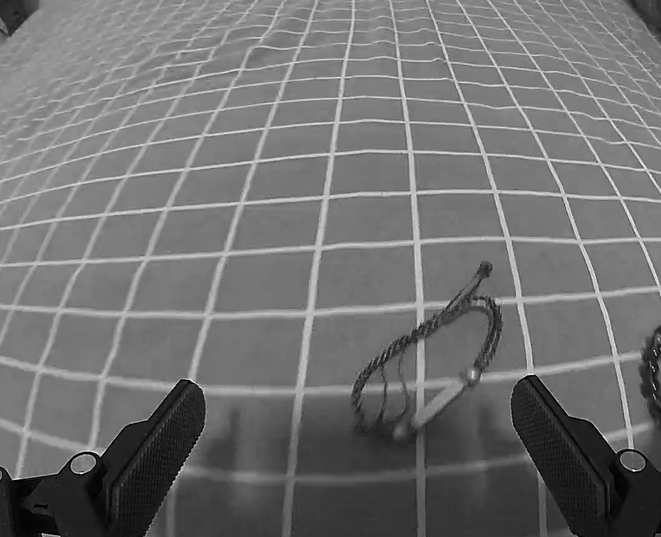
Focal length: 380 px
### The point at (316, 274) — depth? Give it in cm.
Around 18.6 cm

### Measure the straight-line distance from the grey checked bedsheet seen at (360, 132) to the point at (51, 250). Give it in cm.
Around 23.2 cm

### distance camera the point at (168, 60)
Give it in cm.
Around 36.8 cm

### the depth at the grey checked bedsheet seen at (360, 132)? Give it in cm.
Around 25.0 cm

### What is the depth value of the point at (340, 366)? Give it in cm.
Around 15.8 cm

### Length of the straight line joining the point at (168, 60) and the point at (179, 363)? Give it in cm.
Around 37.1 cm

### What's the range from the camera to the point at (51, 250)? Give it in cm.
Around 21.4 cm

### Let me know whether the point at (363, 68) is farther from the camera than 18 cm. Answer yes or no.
Yes

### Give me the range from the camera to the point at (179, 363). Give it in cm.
Around 16.4 cm

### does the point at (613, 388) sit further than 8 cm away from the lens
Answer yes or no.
Yes

